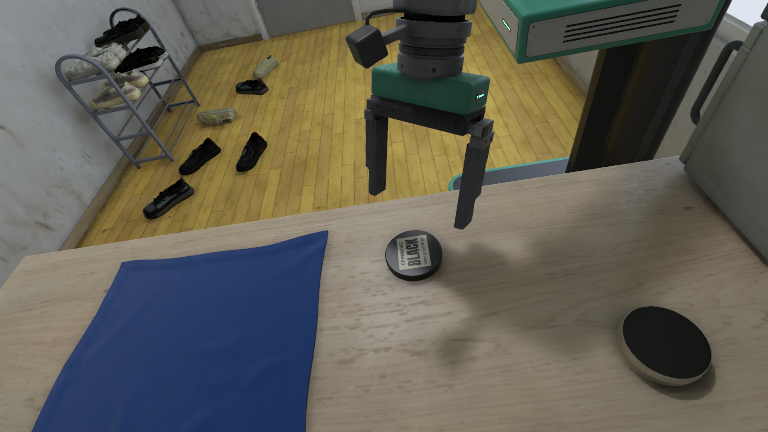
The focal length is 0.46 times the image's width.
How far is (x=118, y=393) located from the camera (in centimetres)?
42.0

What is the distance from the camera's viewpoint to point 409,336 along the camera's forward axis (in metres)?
0.412

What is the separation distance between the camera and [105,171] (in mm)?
2082

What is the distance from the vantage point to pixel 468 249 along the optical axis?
1.561 ft

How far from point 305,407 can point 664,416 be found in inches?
13.20

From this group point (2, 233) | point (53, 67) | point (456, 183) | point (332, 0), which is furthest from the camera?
point (332, 0)

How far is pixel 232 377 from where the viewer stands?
41.0cm

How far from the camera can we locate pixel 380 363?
0.397m

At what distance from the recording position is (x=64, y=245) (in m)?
1.766

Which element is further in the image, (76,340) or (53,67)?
(53,67)

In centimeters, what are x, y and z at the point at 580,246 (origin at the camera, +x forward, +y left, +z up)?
(45.2, -24.4, -3.8)

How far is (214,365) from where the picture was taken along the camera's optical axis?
42.3cm

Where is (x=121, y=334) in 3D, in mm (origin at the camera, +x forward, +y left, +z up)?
(473, 340, -154)

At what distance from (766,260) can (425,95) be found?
42.0 cm

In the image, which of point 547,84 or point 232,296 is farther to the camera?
point 547,84

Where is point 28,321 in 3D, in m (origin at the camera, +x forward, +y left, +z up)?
(0.518, 0.505, -0.150)

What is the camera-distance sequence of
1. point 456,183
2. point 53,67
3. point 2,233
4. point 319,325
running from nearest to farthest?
1. point 319,325
2. point 456,183
3. point 2,233
4. point 53,67

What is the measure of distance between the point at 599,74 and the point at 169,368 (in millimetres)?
1058

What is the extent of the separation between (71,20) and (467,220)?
2.654m

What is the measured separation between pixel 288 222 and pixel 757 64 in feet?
1.917

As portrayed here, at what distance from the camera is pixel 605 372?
0.356m

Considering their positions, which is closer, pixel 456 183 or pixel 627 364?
pixel 627 364

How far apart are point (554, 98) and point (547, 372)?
6.436 ft
